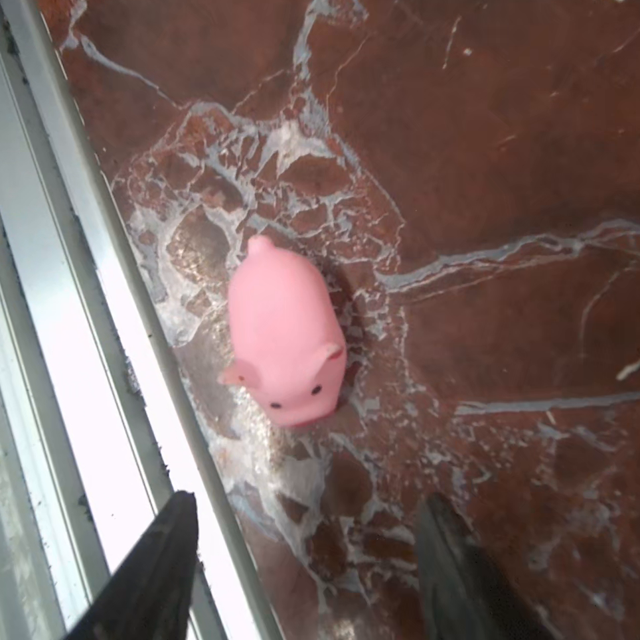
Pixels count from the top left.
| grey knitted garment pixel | not in view |
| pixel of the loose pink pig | column 286, row 330 |
